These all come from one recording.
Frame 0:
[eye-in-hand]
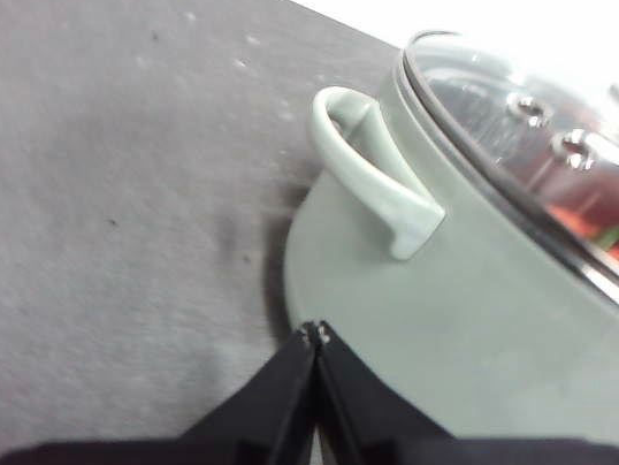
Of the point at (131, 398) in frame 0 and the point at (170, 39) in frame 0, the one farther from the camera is the point at (170, 39) in frame 0.
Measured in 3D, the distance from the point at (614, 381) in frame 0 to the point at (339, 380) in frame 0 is 10.5 cm.
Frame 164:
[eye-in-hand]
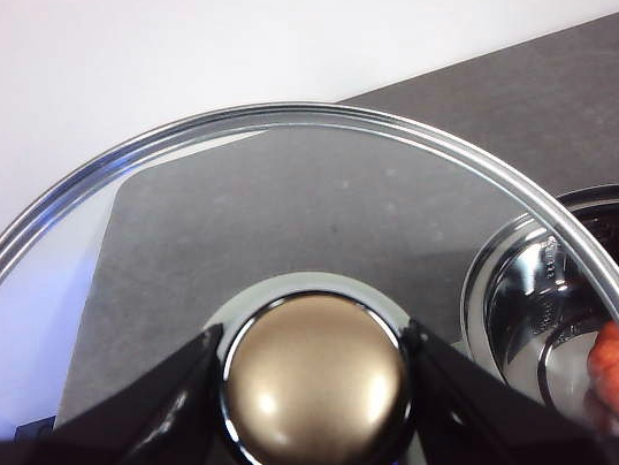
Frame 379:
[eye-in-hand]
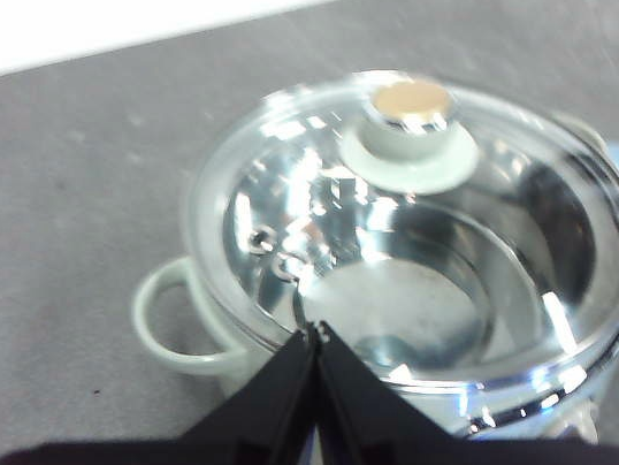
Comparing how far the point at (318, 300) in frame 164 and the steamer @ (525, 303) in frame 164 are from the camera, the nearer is the point at (318, 300) in frame 164.
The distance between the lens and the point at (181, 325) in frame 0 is 24.6 cm.
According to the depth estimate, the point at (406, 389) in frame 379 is 20.5 cm from the camera.
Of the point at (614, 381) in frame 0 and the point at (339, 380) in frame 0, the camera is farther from the point at (614, 381) in frame 0.
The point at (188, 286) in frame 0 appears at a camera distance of 26.5 cm.
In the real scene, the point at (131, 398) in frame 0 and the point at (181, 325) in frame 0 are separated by 4.4 cm, point to point.
